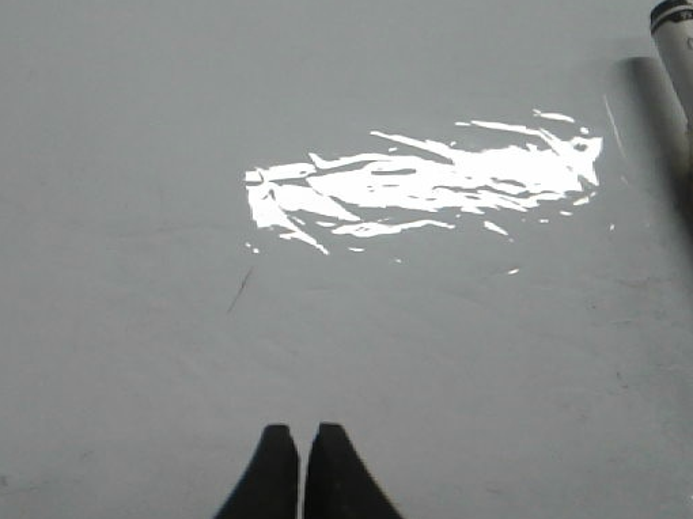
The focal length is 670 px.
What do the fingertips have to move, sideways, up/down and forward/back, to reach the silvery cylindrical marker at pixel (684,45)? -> 12.8 cm right, 6.7 cm up and 13.7 cm forward
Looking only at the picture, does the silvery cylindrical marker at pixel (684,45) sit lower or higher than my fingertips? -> higher
